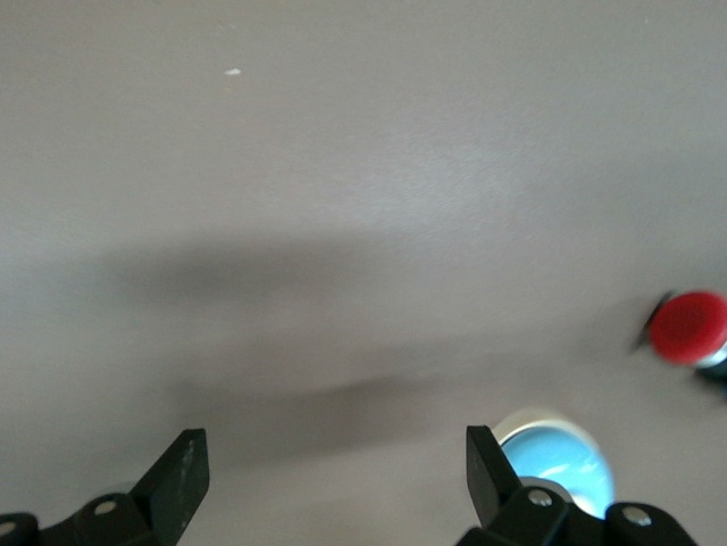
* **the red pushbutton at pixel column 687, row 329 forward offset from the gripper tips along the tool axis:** 0.044 m.
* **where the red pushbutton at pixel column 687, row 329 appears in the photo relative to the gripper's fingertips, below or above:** Above.
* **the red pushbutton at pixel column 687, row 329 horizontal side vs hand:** Right.
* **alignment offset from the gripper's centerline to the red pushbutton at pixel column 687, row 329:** Right 0.163 m, up 0.029 m.
